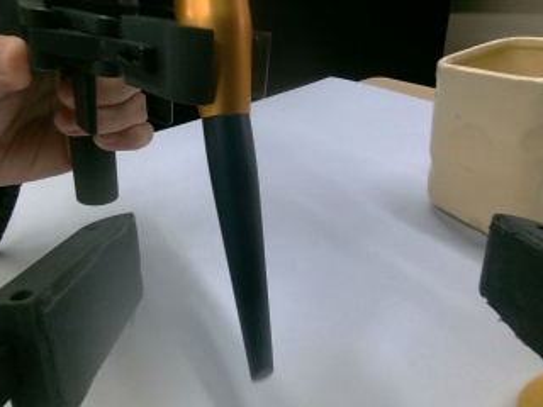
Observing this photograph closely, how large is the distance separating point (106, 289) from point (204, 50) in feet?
0.257

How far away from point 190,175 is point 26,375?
1.163 feet

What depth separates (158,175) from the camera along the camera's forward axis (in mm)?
412

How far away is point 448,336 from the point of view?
19.1 centimetres

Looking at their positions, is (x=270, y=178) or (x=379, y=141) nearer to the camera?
(x=270, y=178)

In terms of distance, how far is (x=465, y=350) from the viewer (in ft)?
0.601

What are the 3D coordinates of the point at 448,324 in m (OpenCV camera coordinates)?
(0.096, 0.066, 0.197)

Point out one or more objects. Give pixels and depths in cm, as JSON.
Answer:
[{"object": "cream square cup", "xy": [523, 128], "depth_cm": 19.2}, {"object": "tapered black handle", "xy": [243, 246], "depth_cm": 13.1}]

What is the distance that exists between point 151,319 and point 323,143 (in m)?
0.262

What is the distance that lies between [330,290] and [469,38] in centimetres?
156.6

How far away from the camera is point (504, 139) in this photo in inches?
7.97

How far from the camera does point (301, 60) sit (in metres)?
1.099

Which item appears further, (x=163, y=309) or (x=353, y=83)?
(x=353, y=83)

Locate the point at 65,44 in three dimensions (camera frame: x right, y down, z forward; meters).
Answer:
(-0.072, -0.056, 0.130)

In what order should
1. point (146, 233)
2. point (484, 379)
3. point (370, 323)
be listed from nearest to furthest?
point (484, 379)
point (370, 323)
point (146, 233)

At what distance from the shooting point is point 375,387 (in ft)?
0.577

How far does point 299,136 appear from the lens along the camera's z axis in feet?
1.442

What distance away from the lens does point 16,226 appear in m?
0.361
